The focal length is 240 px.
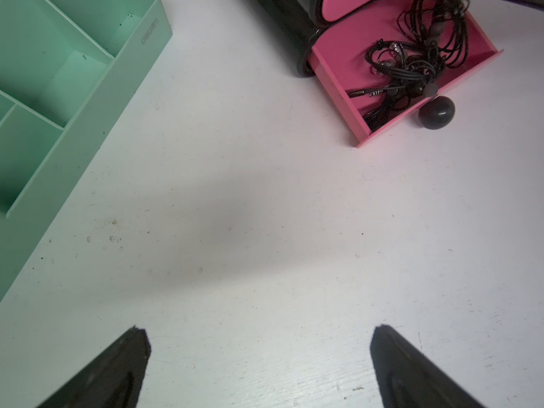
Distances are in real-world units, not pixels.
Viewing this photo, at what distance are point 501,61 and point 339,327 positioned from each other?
354 millimetres

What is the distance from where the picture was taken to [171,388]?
20.2 cm

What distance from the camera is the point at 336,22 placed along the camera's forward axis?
219mm

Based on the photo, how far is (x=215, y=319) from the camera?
0.711ft

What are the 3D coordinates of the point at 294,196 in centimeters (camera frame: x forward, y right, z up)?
(24.7, 2.3, 0.7)

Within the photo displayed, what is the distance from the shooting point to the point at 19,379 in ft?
0.64

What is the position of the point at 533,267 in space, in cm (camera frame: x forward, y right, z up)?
(24.7, 25.9, -5.9)

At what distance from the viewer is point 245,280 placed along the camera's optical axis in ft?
0.74

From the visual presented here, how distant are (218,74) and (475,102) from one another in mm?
300

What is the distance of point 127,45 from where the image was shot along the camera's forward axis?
22.6cm

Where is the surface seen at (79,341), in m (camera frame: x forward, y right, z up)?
(0.204, -0.172, -0.115)

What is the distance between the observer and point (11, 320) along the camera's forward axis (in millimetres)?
202

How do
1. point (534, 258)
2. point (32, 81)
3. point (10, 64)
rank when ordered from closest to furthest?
point (10, 64) → point (32, 81) → point (534, 258)

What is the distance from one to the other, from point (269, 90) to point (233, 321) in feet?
0.76

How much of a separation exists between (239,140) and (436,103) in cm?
20.3

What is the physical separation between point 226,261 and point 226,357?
0.259 ft

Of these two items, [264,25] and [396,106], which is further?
[264,25]

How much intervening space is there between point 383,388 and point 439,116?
0.815 feet

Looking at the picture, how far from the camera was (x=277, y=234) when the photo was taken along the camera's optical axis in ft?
0.78

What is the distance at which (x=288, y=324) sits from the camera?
0.22 meters

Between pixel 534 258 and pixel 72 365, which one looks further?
pixel 534 258

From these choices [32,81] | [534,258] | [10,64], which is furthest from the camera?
[534,258]

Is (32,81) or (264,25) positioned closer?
(32,81)
